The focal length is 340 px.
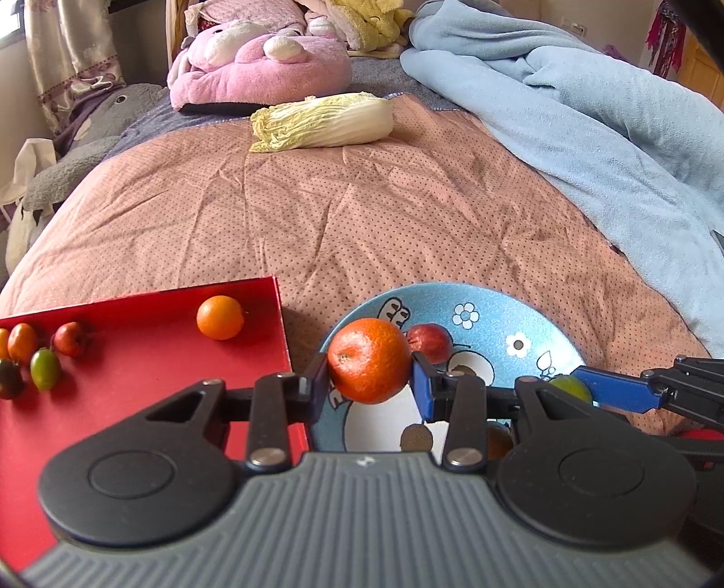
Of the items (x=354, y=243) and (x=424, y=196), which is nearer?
(x=354, y=243)

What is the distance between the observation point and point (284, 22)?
0.900 m

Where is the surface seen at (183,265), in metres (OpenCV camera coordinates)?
(-0.177, -0.012, 0.290)

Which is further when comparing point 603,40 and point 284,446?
point 603,40

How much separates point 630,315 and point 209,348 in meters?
0.407

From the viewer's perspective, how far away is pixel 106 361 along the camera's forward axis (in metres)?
0.207

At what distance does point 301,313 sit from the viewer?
0.266 metres

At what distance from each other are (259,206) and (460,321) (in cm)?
24.6

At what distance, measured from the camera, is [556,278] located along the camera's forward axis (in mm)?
302

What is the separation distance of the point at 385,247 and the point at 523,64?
2.042 feet

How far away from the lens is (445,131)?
0.477 meters

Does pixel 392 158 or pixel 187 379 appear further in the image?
pixel 392 158

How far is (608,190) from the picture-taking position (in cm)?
34.3

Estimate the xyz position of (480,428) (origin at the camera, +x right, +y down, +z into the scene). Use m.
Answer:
(0.026, 0.035, 0.069)

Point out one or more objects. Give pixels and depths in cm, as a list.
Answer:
- napa cabbage [324,121]: 43.1 cm
- light blue blanket [610,113]: 39.0 cm
- blue cartoon plate [492,311]: 26.8 cm
- pink dotted bedspread [362,217]: 34.9 cm
- red tray [135,362]: 21.3 cm

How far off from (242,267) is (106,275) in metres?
0.156

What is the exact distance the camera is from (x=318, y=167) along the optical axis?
0.409 metres

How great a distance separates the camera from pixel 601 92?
0.383m
